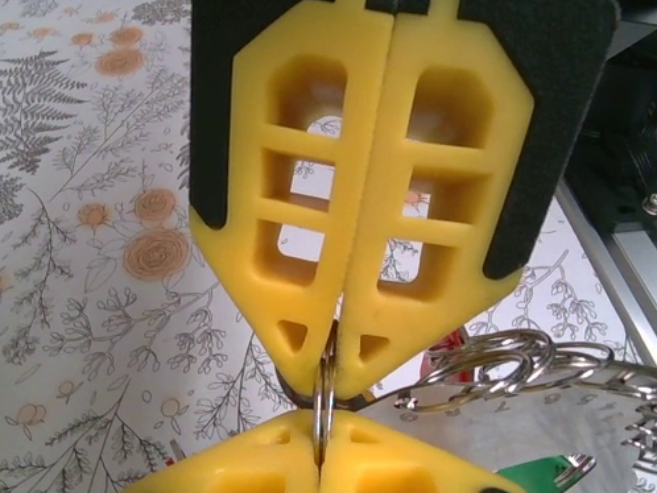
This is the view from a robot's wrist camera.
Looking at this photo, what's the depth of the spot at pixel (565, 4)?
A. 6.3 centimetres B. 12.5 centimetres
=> A. 6.3 centimetres
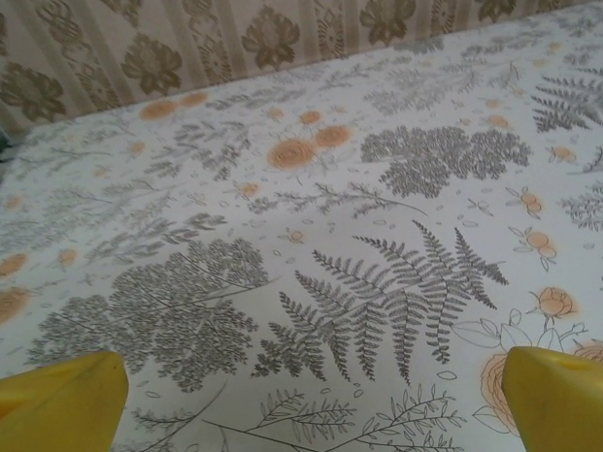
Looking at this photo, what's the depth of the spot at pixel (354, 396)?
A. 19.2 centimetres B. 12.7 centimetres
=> A. 19.2 centimetres
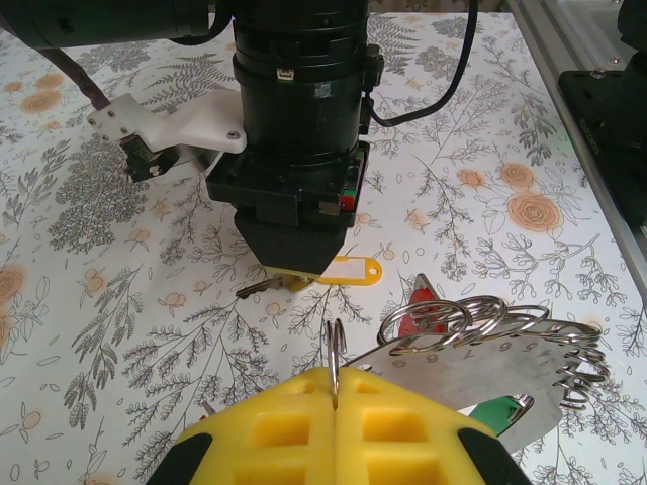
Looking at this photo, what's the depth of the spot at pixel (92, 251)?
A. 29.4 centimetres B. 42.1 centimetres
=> A. 29.4 centimetres
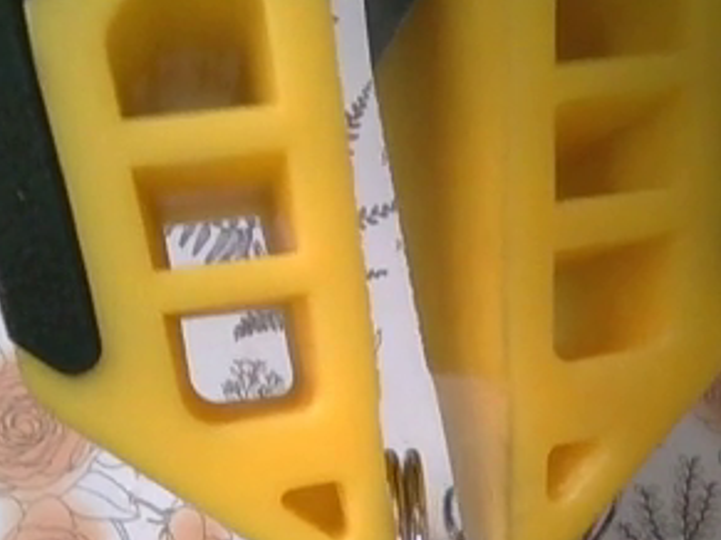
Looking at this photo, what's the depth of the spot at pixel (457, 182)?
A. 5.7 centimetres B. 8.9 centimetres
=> B. 8.9 centimetres
